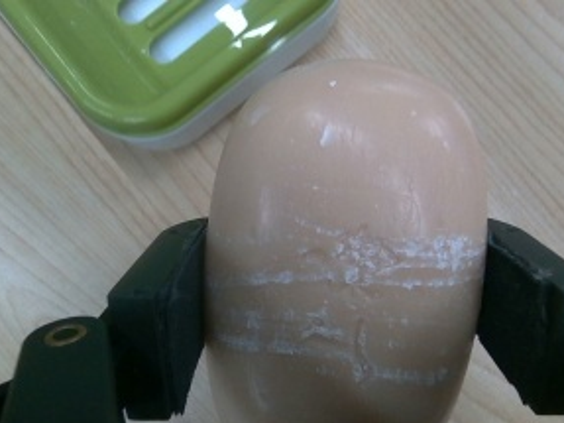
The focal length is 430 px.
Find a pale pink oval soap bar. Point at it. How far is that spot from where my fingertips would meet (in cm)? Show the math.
Where the fingertips would meet: at (347, 260), depth ≈ 11.2 cm
Pale pink oval soap bar: at (346, 229), depth ≈ 7.7 cm
Ahead = object depth - fingertip depth = 7.7 - 11.2 = -3.5 cm
Right of the fingertips ≈ -0.3 cm
Down from the fingertips ≈ -0.8 cm
Distance = √(ahead² + right² + down²) = √((-3.5)² + (-0.3)² + (-0.8)²) = 3.6 cm
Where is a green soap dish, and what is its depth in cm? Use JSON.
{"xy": [156, 63], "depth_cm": 14.5}
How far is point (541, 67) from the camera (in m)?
0.157
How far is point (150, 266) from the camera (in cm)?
7.6
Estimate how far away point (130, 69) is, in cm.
14.4
